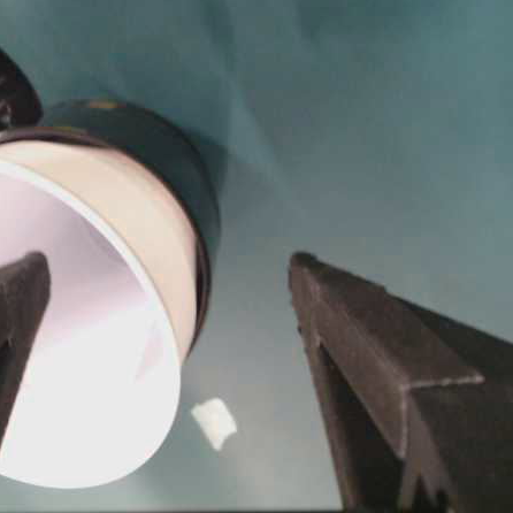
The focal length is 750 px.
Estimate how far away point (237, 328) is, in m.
0.254
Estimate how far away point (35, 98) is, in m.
0.211
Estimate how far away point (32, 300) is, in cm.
14.4
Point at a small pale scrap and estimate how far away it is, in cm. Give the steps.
Location: (212, 414)
Endpoints: (203, 430), (230, 413)
Size in the image = √((230 − 203)² + (430 − 413)²) = 32 px
True size ≈ 1.2 cm
Distance = focal length × true size / size in the image = 750 × 1.2 / 32 = 28.1 cm
